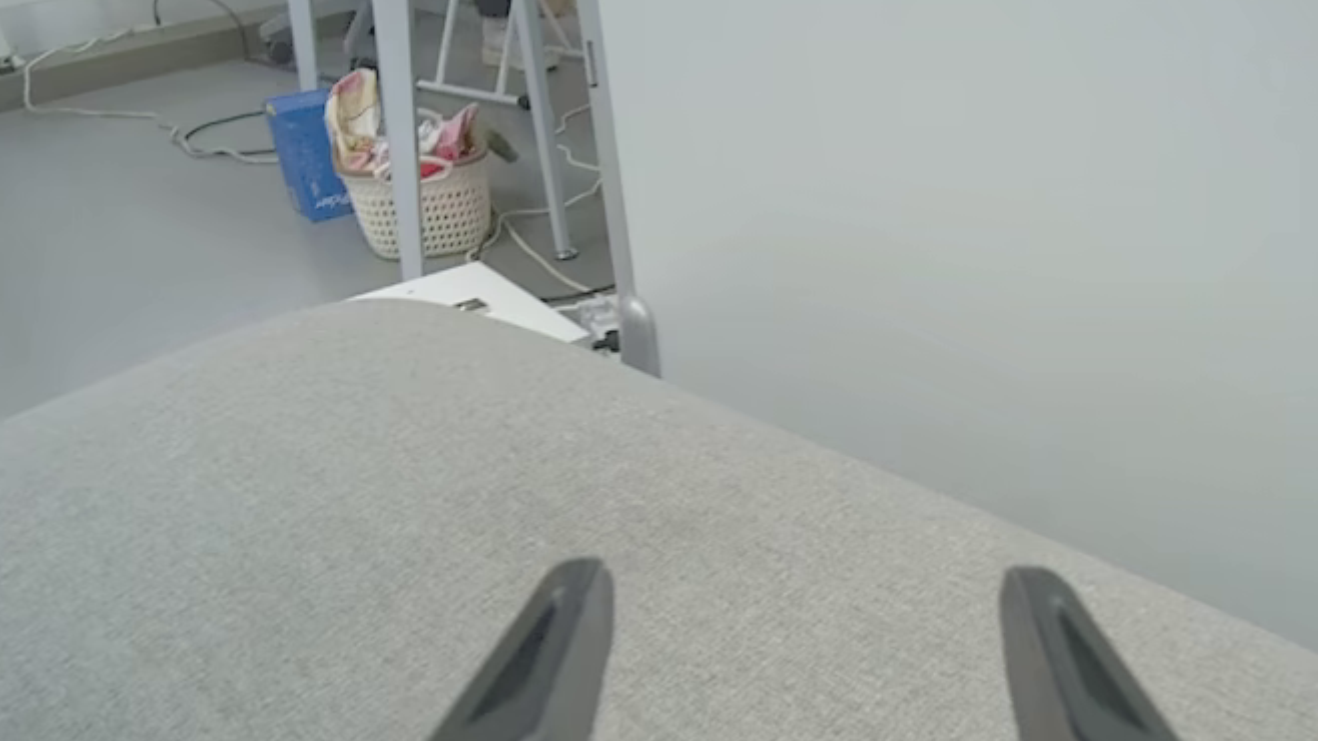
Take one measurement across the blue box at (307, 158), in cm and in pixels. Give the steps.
True size ~ 22.1 cm
Edge pixels: (294, 93), (320, 218)
Size in pixels = sqrt((320 - 294)**2 + (218 - 93)**2) = 128 px
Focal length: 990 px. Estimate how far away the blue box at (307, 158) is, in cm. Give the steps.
Depth = focal length * true size / size in pixels = 990 * 22.1 / 128 = 170.9 cm
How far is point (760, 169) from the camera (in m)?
0.706
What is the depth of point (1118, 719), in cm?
8.5
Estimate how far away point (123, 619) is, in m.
0.386
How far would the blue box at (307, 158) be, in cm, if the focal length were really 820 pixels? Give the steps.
Depth = focal length * true size / size in pixels = 820 * 22.1 / 128 = 141.6 cm
